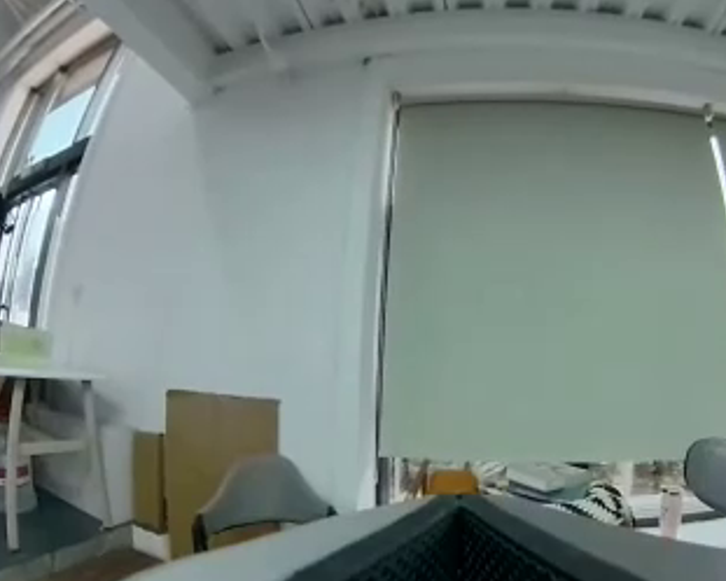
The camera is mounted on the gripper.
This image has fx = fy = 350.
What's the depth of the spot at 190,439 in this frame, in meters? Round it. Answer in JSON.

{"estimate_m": 1.5}

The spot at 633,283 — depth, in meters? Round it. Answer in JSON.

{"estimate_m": 1.2}

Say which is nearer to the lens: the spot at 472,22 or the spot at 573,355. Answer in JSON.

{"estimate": "spot at 573,355"}

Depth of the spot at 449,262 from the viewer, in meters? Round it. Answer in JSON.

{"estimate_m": 1.5}

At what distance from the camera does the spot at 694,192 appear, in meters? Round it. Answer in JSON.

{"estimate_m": 1.2}

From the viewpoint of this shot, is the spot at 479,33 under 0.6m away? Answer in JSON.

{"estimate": false}

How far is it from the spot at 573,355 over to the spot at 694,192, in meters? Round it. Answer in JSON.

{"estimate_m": 1.1}

